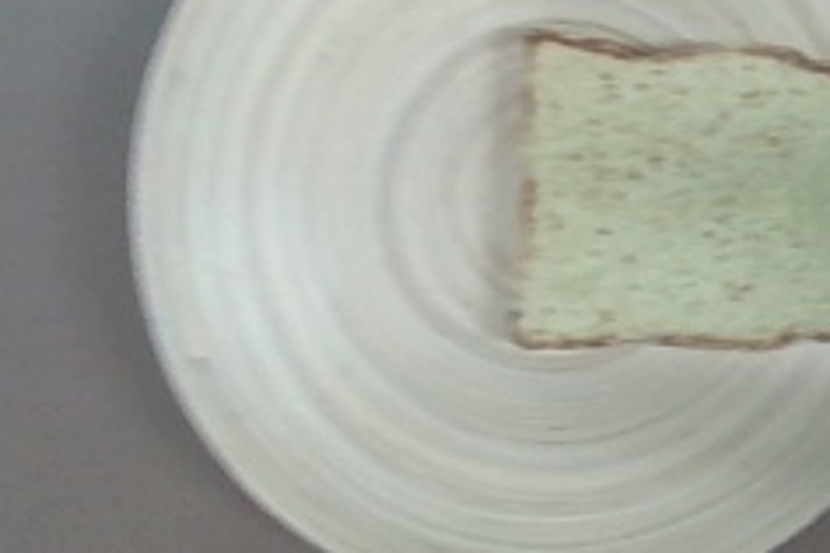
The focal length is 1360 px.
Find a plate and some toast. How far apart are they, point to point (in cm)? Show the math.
Plate: at (316, 201), depth: about 50.3 cm
Toast: at (719, 194), depth: about 49.2 cm
Gap in the image plane: about 14.7 cm
Depth gap = 50.3 - 49.2 = 1.1 cm
Distance = sqrt(gap in the image plane^2 + depth gap^2) = sqrt(14.7^2 + 1.1^2) = 14.7 cm
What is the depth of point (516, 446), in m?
0.520
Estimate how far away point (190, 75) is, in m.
0.474
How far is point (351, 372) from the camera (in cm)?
51.0
